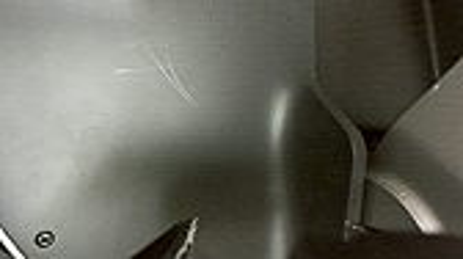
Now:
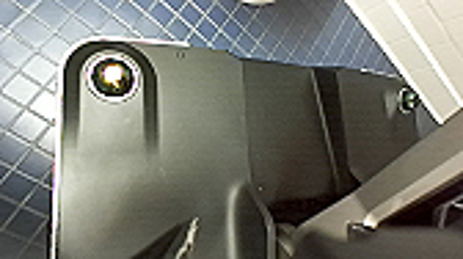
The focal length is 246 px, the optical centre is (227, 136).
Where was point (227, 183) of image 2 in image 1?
[274, 68]
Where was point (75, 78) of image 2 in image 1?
out of view
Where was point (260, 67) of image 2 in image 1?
out of view
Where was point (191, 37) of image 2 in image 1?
out of view
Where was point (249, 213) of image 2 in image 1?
[312, 118]
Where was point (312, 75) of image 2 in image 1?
out of view
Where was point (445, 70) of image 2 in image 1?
out of view
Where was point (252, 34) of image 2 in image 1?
out of view
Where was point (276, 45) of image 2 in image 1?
out of view
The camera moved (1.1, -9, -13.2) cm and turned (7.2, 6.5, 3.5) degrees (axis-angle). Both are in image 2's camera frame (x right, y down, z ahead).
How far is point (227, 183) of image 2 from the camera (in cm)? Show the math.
Same point in image 1: (274, 68)
Lens distortion: small
Corrected for the turn = (274, 68) rotated by (-7.2, -6.5, -3.5) degrees = (242, 99)
Parallax in y = 99 - 183 = -84 px
Pixels from centre = 99 - 136 = -37 px
Depth = (focal length * move down - pixels from centre * move ahead) / parallax = (246 * (-9) - (-37) * (-13.2)) / (-84) = (-2214 - 488.4) / (-84) = -2702.4 / (-84) = 32.2 cm
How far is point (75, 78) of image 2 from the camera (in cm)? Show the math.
Same point in image 1: out of view, so can't triangulate
Depth by eye ≈ 26.4 cm
